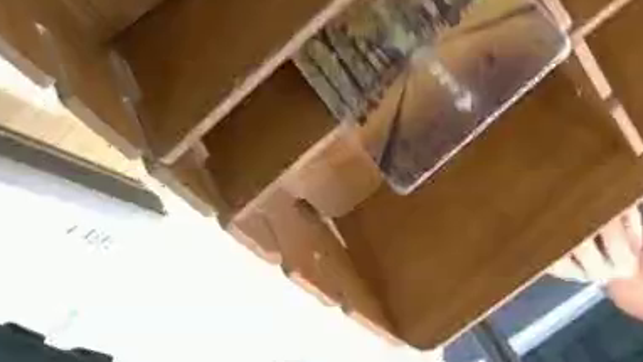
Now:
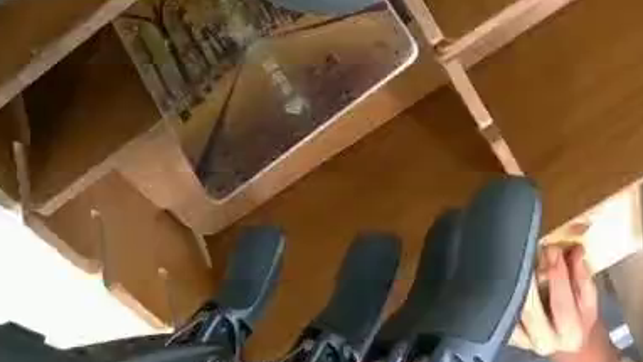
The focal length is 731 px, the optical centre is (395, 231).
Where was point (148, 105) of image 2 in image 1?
[325, 113]
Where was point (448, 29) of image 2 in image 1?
[576, 15]
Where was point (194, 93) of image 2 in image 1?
[368, 99]
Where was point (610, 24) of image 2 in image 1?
out of view
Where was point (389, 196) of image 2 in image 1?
[506, 164]
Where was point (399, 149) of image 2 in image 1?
[508, 120]
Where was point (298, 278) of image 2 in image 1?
[432, 247]
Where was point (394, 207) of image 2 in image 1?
[513, 174]
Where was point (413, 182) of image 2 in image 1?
[527, 149]
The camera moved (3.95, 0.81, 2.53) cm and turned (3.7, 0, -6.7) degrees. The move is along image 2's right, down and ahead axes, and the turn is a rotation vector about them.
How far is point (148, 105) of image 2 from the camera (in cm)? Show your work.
Match in image 1: (325, 113)
Lens distortion: small
Without the rotation = (325, 113) rotated by (-3.7, 0, 6.7) degrees = (337, 154)
Disparity in x = 337 - 148 = 189 px
Pixels from centre = 337 - 395 = -58 px
Depth = (focal length × move right - pixels from centre × move ahead) / disparity = (731 × 3.95 - (-58) × 2.53) / 189 = (2887.45 - (-146.74)) / 189 = 3034.19 / 189 = 16.1 cm
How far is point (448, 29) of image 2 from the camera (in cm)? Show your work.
Match in image 1: (576, 15)
Lens distortion: small
Without the rotation = (576, 15) rotated by (-3.7, 0, 6.7) degrees = (594, 87)
Disparity in x = 594 - 448 = 146 px
Pixels from centre = 594 - 395 = 199 px
Depth = (focal length × move right - pixels from centre × move ahead) / disparity = (731 × 3.95 - 199 × 2.53) / 146 = (2887.45 - 503.47) / 146 = 2383.98 / 146 = 16.3 cm
